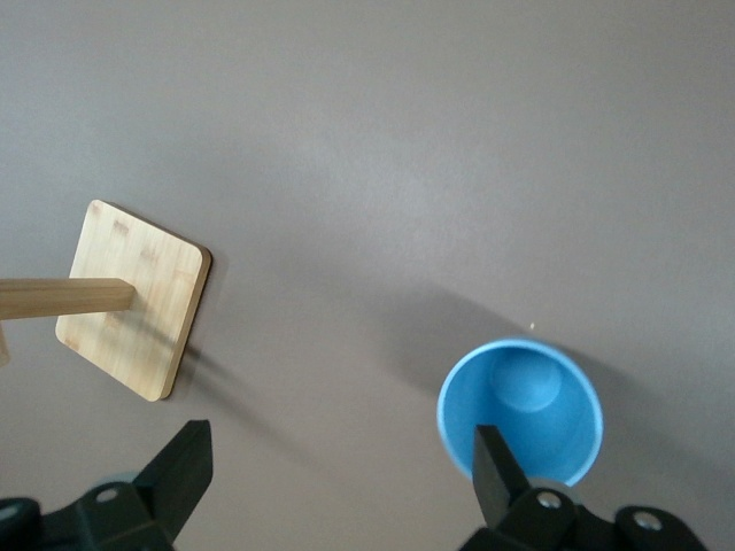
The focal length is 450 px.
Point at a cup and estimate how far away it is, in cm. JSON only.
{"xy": [517, 385], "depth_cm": 31.7}
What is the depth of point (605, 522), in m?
0.10
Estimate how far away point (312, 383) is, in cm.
37.8
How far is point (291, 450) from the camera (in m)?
0.39
